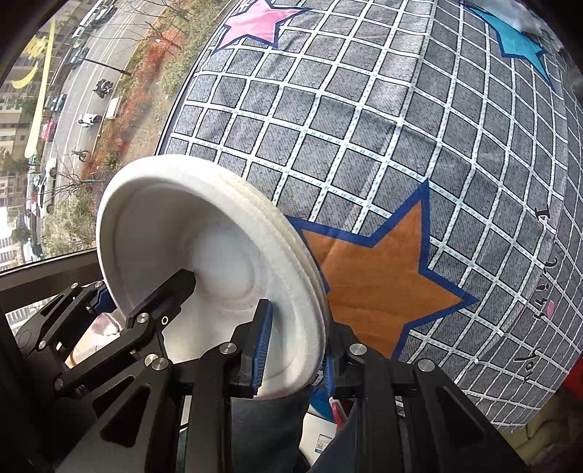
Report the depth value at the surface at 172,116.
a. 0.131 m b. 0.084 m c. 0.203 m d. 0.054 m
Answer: c.
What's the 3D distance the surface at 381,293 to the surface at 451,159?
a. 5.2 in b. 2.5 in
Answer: a.
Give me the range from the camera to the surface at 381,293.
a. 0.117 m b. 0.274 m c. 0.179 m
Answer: c.
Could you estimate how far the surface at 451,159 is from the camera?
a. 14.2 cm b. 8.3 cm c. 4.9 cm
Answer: a.
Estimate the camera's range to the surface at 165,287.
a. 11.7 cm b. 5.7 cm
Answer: a.
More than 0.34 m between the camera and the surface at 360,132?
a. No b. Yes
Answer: a.
